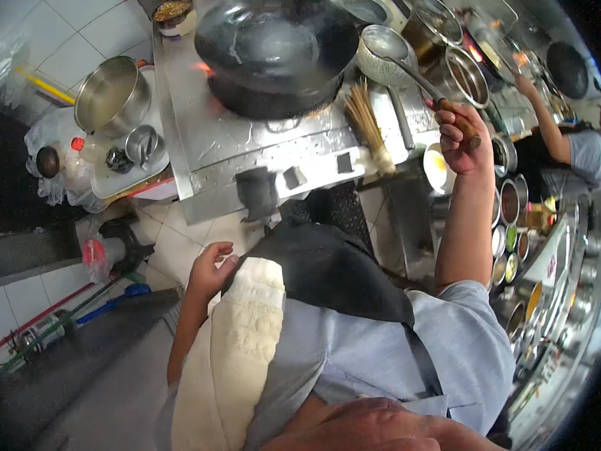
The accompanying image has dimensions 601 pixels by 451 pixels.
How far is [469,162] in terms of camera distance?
272 mm

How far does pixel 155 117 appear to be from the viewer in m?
0.575

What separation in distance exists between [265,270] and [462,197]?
1.043 feet

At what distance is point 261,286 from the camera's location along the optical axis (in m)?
0.225

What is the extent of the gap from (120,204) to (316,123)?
1258 mm

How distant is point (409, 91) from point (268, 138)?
56.0cm

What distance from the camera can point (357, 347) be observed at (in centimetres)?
18.4

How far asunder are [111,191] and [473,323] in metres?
0.957

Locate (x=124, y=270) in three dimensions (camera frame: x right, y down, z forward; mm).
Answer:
(-1076, 302, 1107)

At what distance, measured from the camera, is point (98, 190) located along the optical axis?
22.44 inches

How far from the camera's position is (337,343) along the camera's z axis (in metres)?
0.191

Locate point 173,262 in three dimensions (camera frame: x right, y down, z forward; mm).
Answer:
(-739, 228, 1201)

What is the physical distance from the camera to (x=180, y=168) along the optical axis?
0.588 metres

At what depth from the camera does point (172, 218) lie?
1194mm

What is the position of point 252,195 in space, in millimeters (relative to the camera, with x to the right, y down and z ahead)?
(-122, -76, 582)

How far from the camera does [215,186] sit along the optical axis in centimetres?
62.1
